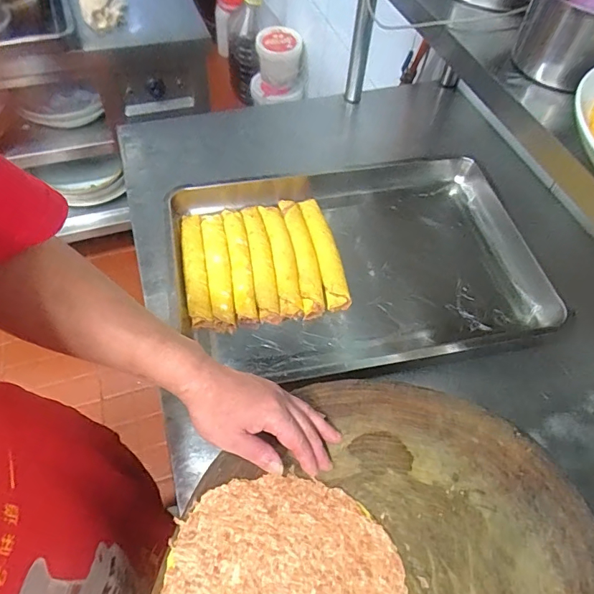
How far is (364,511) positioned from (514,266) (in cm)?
57.7

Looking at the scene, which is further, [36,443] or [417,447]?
[417,447]

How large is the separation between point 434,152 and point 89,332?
1.05m

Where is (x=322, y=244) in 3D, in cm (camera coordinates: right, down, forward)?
(4.3, -8.8, 73.6)

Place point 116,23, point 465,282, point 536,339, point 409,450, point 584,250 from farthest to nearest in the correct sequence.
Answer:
point 116,23 → point 584,250 → point 465,282 → point 536,339 → point 409,450

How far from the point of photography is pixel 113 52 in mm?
1192

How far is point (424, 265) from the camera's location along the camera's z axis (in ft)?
2.55

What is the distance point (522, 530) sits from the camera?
1.468 ft

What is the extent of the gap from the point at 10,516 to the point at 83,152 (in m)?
1.40

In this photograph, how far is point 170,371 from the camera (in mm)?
409

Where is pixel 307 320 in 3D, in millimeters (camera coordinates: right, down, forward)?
(16, 36, 681)

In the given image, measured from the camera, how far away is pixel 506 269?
814mm

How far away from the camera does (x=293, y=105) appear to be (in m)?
1.05

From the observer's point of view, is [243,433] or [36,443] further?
[243,433]

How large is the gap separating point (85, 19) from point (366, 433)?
4.273ft

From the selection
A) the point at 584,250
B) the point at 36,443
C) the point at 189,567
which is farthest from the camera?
the point at 584,250

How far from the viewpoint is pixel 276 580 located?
1.318 ft

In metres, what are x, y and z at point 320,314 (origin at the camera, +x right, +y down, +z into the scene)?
(0.036, 0.028, 0.688)

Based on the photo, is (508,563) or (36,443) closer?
(36,443)

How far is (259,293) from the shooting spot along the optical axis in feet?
2.23

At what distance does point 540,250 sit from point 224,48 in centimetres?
223.6

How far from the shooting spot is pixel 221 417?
1.323ft

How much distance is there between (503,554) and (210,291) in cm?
49.0
